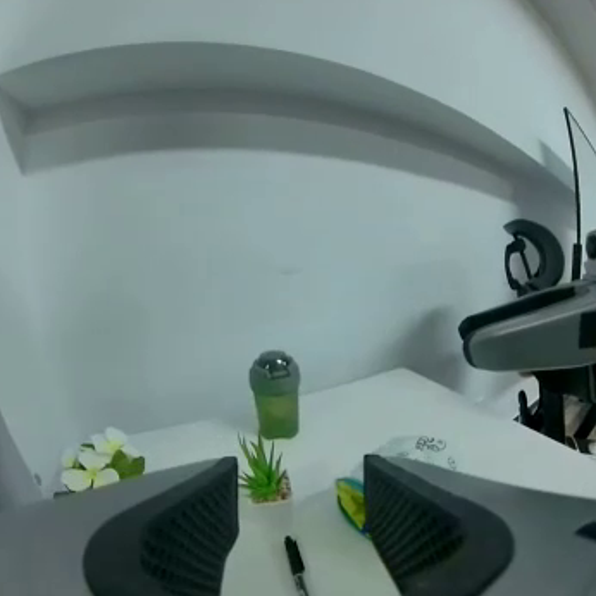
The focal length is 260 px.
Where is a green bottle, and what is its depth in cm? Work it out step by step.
Location: (274, 372)
Edges: (254, 395), (297, 395)
Apparent span = 297 - 254 = 43 px
True span ≈ 7.1 cm
Distance = focal length · true span / apparent span = 260 · 7.1 / 43 = 42.9 cm
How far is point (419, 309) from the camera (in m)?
0.81
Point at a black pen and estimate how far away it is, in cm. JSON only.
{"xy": [290, 543], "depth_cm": 24.8}
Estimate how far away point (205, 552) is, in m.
0.07
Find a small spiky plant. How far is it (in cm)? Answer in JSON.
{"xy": [266, 483], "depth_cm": 27.3}
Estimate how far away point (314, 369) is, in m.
0.70
